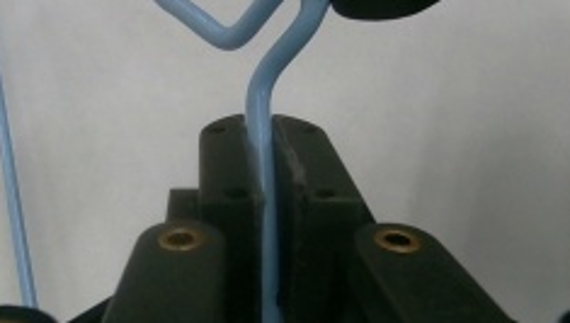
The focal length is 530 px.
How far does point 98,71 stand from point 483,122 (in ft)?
0.648

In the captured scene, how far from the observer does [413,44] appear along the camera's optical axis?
307 mm

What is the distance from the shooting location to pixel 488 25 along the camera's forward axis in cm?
34.0

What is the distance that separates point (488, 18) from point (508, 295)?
0.597 feet

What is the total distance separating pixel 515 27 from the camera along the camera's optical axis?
0.348m

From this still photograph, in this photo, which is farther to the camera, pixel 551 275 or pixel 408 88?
pixel 408 88

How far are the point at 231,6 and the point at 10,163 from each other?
0.138m

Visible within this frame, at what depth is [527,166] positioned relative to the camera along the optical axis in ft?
0.937

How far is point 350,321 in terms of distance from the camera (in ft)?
0.240

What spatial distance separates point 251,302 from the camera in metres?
0.082

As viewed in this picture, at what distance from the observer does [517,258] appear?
25.0 cm

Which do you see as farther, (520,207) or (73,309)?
(520,207)

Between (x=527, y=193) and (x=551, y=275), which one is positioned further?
(x=527, y=193)

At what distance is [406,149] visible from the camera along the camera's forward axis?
263mm

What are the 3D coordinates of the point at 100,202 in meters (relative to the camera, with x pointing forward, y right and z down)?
(0.193, -0.070, 0.015)

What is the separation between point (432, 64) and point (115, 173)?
0.187m

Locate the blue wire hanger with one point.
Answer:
(268, 139)

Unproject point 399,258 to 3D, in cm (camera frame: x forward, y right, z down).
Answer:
(6.6, 1.4, 1.2)
